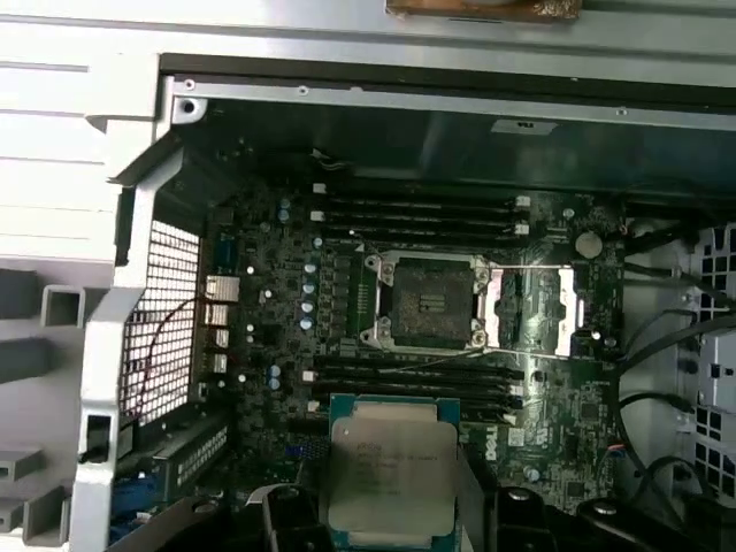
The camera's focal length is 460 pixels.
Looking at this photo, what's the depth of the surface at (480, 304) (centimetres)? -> approximately 33.3 centimetres
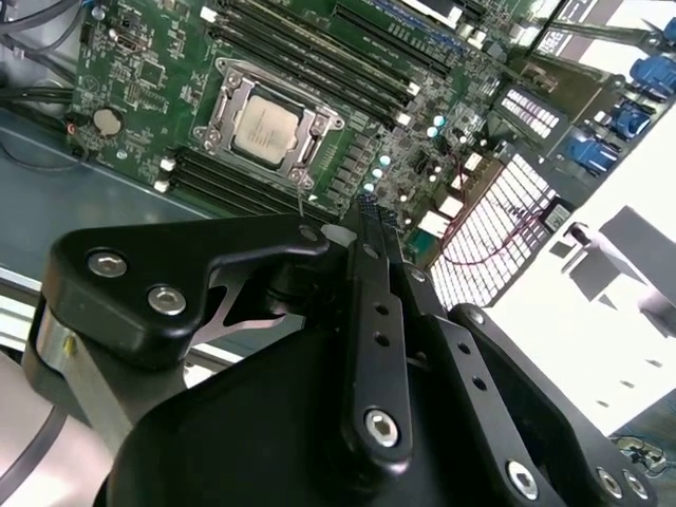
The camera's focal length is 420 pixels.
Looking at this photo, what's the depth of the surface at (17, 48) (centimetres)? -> approximately 30.8 centimetres
